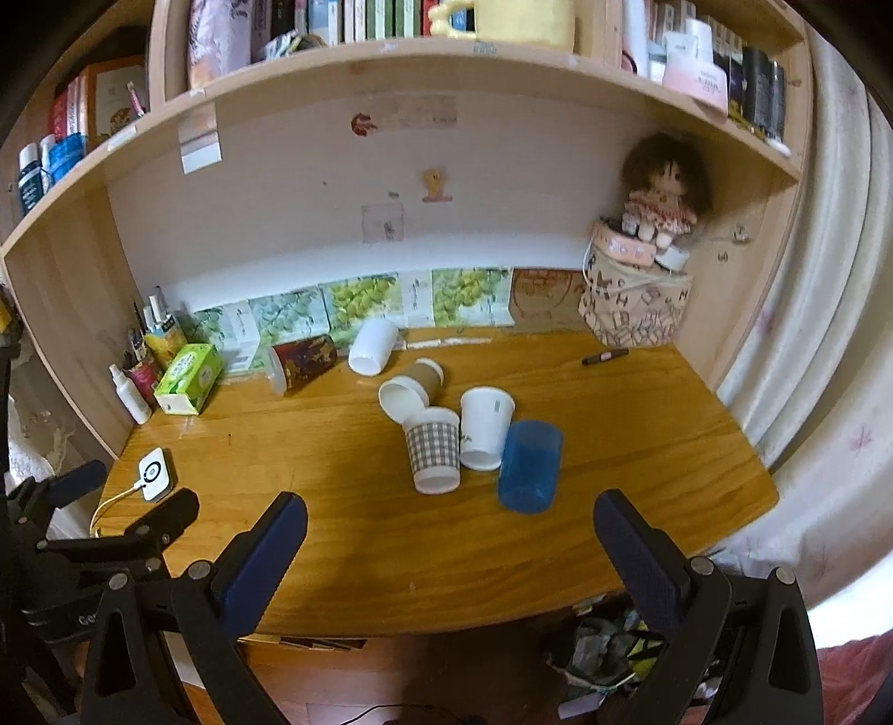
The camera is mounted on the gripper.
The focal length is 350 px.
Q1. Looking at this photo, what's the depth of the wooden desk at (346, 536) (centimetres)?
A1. 36.0cm

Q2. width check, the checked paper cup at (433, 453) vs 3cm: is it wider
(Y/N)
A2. Y

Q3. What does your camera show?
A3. It shows a wooden desk with several cups on it, a curved shelf above, and dark gripper fingers in the foreground.

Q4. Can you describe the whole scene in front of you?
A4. I'm facing a wooden desk set against a pale wall, with a group of cups near the middle, some upright and some on their sides. Small items stand along the left side, a patterned fabric container sits at the back right, and a shelf above holds books and bottles. A pale curtain hangs on the right, and dark gripper fingers reach in from below.

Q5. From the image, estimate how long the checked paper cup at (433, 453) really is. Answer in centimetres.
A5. 10.4cm

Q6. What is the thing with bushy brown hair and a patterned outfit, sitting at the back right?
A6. A doll

